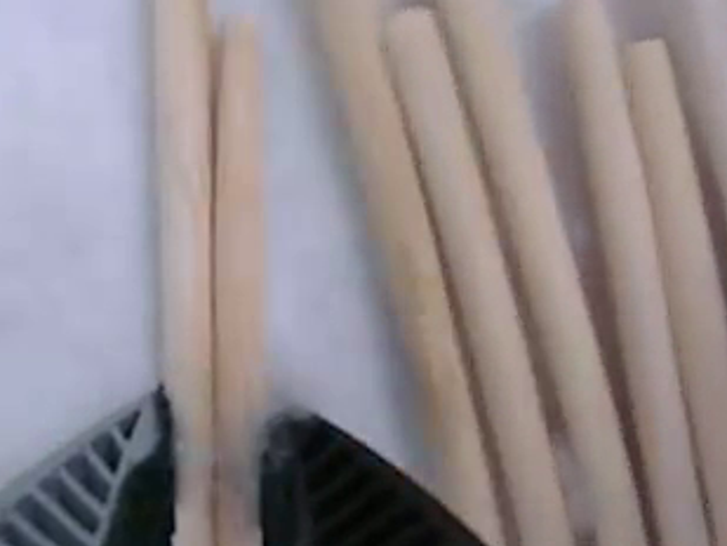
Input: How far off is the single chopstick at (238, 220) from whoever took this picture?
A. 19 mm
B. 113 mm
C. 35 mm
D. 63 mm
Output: B
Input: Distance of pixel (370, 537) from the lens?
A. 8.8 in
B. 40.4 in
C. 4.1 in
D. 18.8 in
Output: C
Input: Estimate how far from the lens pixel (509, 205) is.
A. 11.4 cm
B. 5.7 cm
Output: A
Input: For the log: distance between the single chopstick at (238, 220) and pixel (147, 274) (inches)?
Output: 0.5 in
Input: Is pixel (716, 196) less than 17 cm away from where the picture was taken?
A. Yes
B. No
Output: A
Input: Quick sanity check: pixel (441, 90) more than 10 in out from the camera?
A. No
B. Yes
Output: A
